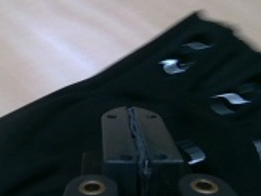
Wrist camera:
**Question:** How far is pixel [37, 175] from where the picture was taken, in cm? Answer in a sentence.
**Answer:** From the viewpoint of this photo, pixel [37, 175] is 13.7 centimeters away.

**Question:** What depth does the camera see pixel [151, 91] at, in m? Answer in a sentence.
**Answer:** Along the camera's viewing axis, pixel [151, 91] is 0.175 meters out.

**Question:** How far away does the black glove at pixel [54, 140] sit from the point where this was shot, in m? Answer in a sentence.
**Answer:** In camera coordinates, the black glove at pixel [54, 140] has a depth of 0.153 meters.

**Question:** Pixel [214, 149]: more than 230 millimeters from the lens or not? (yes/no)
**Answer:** no

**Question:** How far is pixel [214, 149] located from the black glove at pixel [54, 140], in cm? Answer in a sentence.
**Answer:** The actual distance between pixel [214, 149] and the black glove at pixel [54, 140] is close to 7.8 centimeters.

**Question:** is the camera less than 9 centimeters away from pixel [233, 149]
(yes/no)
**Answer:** no

